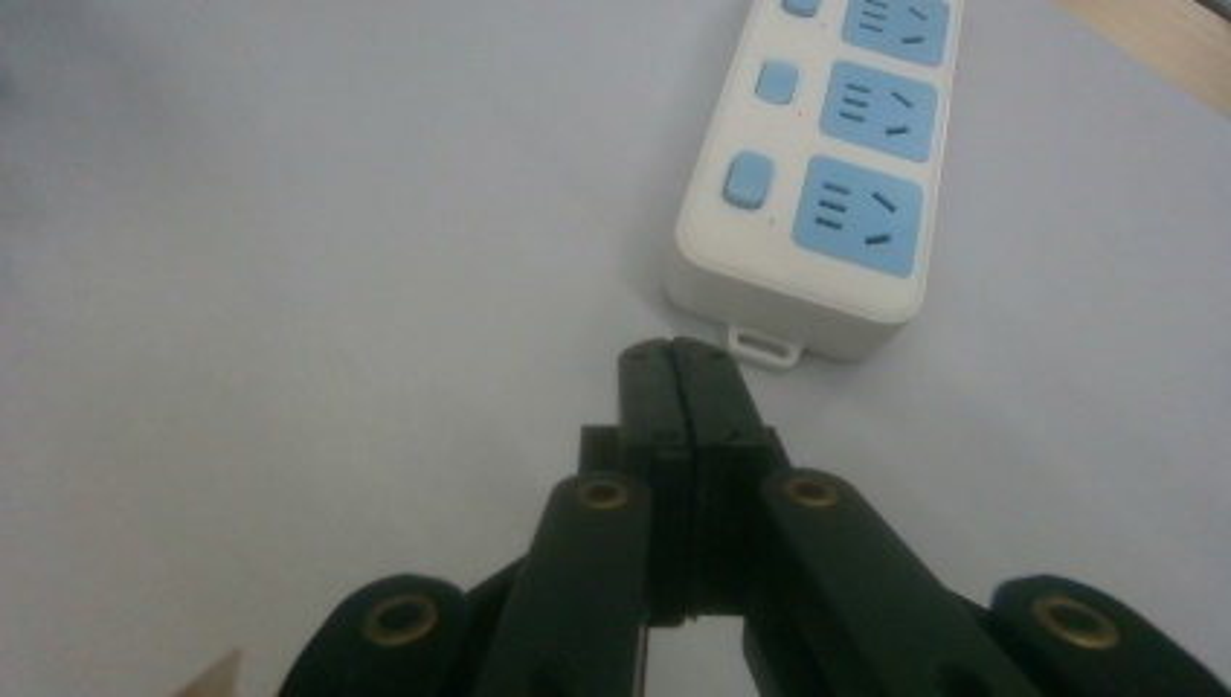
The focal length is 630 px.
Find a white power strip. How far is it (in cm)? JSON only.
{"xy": [808, 201], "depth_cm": 18.1}
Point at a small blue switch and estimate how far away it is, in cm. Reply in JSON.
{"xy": [750, 175], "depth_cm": 18.3}
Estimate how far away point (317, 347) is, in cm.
18.6
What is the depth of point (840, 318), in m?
0.173
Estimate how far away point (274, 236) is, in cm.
20.0
